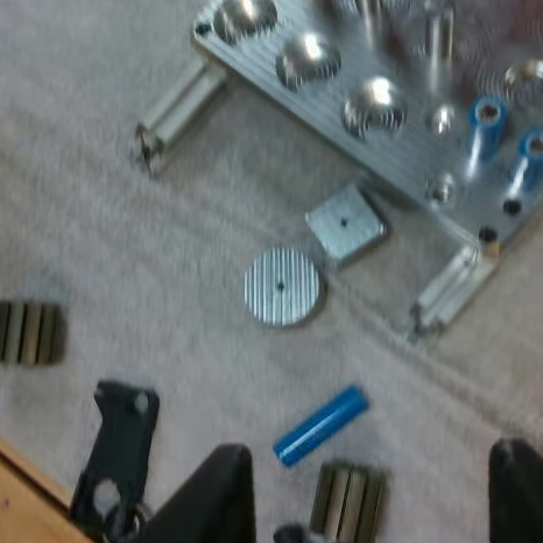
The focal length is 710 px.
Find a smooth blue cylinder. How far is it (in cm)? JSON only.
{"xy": [336, 414], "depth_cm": 43.8}
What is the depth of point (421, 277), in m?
0.46
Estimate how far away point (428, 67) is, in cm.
42.7
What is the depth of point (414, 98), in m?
0.42
